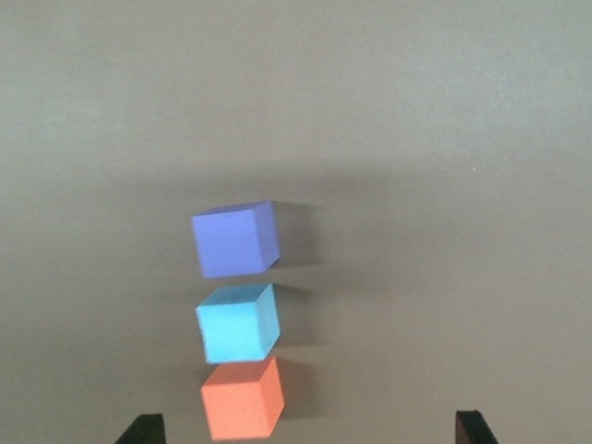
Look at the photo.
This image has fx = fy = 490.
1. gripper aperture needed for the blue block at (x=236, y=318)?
about 79 mm
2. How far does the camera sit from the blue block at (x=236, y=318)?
about 468 mm
